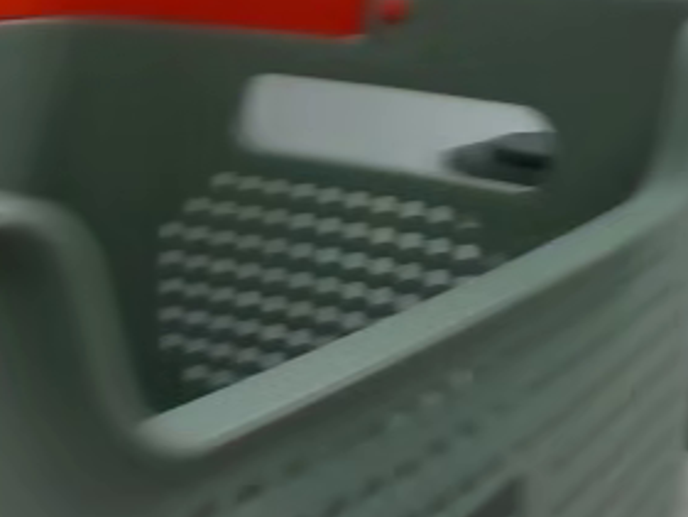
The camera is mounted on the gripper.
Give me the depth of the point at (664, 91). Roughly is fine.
0.40 m
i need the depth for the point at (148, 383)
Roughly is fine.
0.53 m
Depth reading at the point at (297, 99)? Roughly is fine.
0.65 m
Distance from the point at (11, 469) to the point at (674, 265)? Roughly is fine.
0.22 m
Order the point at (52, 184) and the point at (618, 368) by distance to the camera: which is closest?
the point at (618, 368)
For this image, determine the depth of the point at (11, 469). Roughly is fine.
0.17 m
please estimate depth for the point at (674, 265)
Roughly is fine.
0.35 m
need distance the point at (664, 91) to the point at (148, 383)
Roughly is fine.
0.22 m
